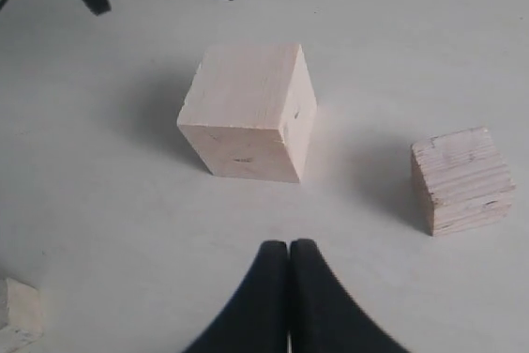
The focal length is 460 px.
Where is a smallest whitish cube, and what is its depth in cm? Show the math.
Location: (464, 185)
Edges: (451, 133), (474, 226)
Size in the image = sqrt((474 - 451)^2 + (226 - 133)^2) = 96 px
Actual size: about 6.6 cm
Depth = focal length * actual size / size in the image = 460 * 6.6 / 96 = 31.6 cm
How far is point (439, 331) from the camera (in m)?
0.298
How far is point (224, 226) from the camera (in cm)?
37.5
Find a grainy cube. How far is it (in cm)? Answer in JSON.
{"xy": [248, 113], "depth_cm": 32.6}
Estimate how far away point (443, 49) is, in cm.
42.0
